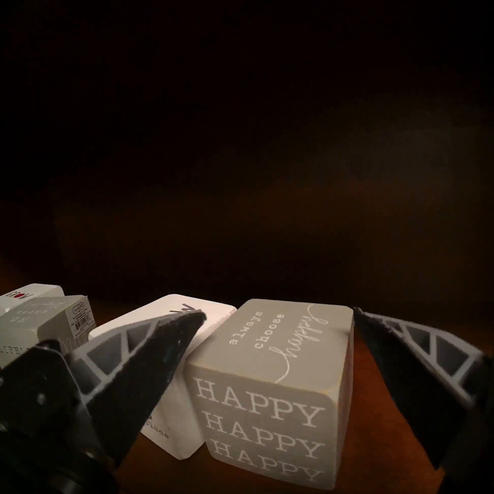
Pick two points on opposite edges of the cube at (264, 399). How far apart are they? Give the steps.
Real size ≈ 9.8 cm
Endpoints: (254, 472), (279, 301)
Size in the image = √((279 − 254)² + (472 − 301)²) = 173 px
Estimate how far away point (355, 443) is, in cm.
12.8
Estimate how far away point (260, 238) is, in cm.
34.3
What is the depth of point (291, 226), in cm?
32.5
